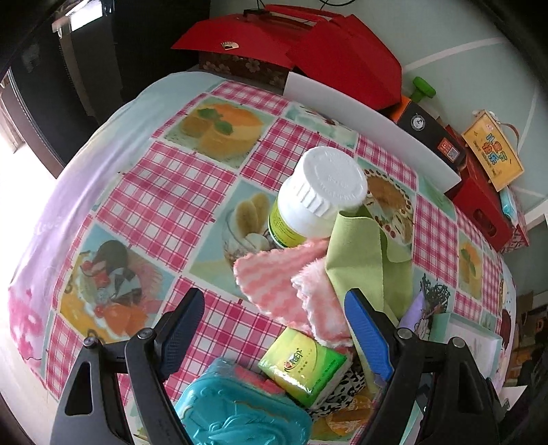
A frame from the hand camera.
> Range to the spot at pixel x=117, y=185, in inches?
7.4
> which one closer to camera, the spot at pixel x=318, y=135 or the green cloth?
green cloth
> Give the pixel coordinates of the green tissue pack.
x=303, y=366
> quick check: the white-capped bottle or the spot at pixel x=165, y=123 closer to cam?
white-capped bottle
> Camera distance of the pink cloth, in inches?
6.6
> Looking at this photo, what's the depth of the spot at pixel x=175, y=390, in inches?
5.5
